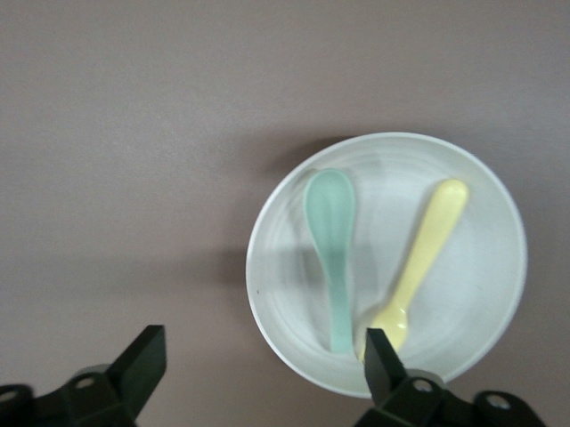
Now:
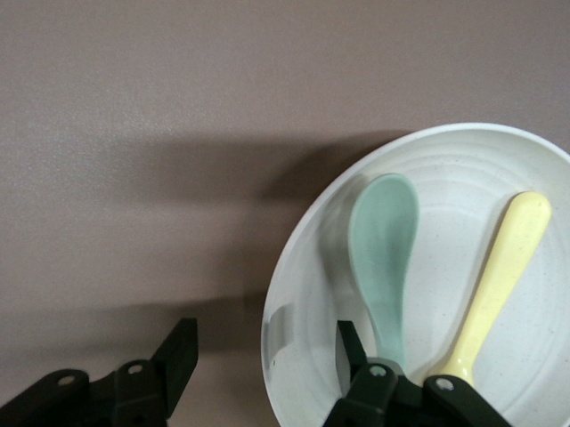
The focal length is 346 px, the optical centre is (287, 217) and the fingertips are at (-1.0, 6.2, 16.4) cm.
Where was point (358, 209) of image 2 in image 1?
[308, 193]
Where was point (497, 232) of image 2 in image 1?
[426, 209]
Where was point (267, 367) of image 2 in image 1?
[250, 293]
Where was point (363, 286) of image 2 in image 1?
[318, 248]
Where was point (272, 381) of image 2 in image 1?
[256, 304]
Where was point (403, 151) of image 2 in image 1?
[344, 151]
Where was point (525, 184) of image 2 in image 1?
[447, 173]
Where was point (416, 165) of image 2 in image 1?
[358, 161]
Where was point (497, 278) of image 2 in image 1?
[425, 244]
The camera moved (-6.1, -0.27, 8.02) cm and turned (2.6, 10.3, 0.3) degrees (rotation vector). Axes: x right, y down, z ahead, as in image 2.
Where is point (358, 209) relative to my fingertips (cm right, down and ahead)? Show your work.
In image 1: (308, 193)
Lens distortion: small
Without the rotation = (308, 193) rotated by (-2.6, -10.3, -0.3) degrees = (246, 209)
Parallax in x = 246 - 358 = -112 px
Pixels from centre = 246 - 287 = -41 px
Depth = (focal length * move right - pixels from centre * move ahead) / parallax = (346 * (-6.1) - (-41) * 8.02) / (-112) = (-2110.6 - (-328.82)) / (-112) = -1781.78 / (-112) = 15.9 cm
Right of the camera = (x - centre x) * depth / focal length = (358 - 287) * 15.9 / 346 = 3.3 cm
Down from the camera = (y - centre y) * depth / focal length = (209 - 217) * 15.9 / 346 = -0.4 cm
Offset = (right, down, depth) - fingertips = (3.3, -0.4, 15.9) - (-1.0, 6.2, 16.4) = (4.3, -6.6, -0.5) cm
Is that point where the fingertips would close? no
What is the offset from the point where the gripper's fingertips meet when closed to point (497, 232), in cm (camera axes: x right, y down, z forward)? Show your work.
In image 1: (426, 209)
Lens distortion: small
Without the rotation = (426, 209) rotated by (-2.6, -10.3, -0.3) degrees = (358, 224)
Parallax in x = 358 - 497 = -139 px
Pixels from centre = 358 - 287 = 71 px
Depth = (focal length * move right - pixels from centre * move ahead) / parallax = (346 * (-6.1) - 71 * 8.02) / (-139) = (-2110.6 - 569.42) / (-139) = -2680.02 / (-139) = 19.3 cm
Right of the camera = (x - centre x) * depth / focal length = (497 - 287) * 19.3 / 346 = 11.7 cm
Down from the camera = (y - centre y) * depth / focal length = (232 - 217) * 19.3 / 346 = 0.8 cm
Offset = (right, down, depth) - fingertips = (11.7, 0.8, 19.3) - (-1.0, 6.2, 16.4) = (12.7, -5.4, 2.9) cm
Is that point where the fingertips would close? no
